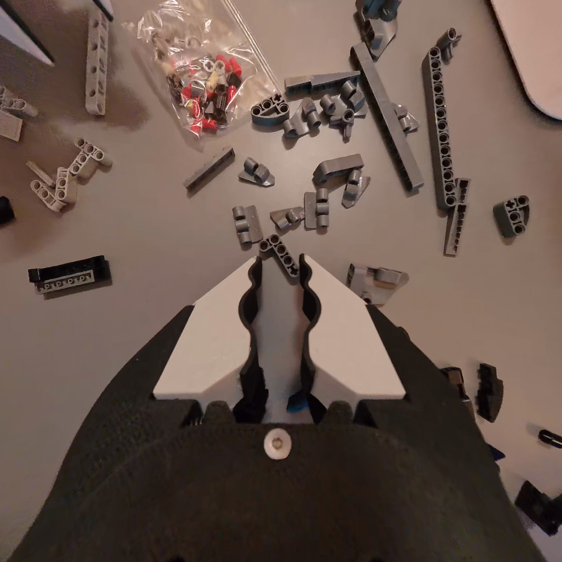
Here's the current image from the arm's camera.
range to the grey table at (152, 304) = 0.159 m
Euclidean distance the dark grey L-shaped beam at (281, 254) to the surface at (191, 270) = 0.062 m
camera depth of the dark grey L-shaped beam at (281, 254) = 0.149 m
